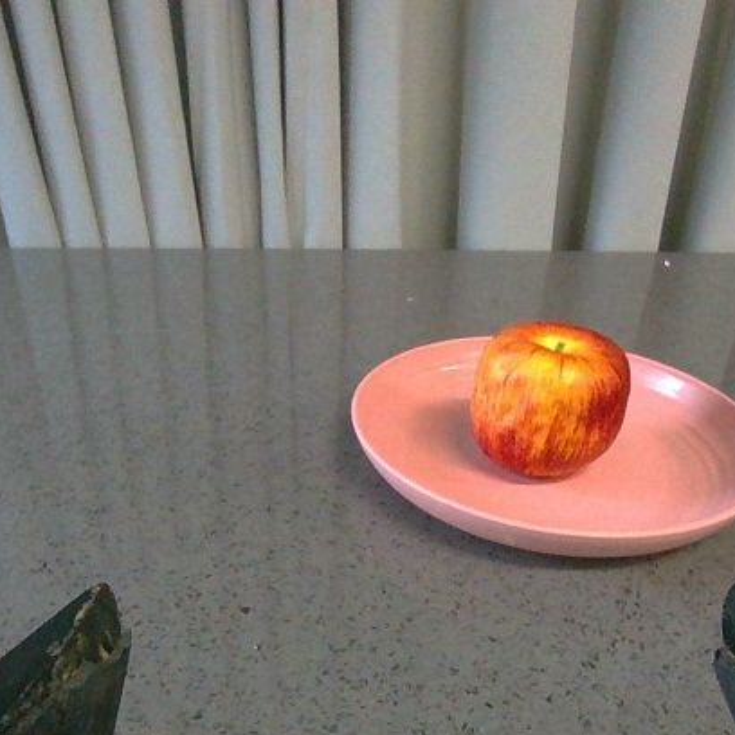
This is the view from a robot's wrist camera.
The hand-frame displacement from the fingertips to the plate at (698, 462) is 164mm to the right, 113mm down and 219mm forward.
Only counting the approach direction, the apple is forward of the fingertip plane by 194mm.
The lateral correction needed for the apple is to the right.
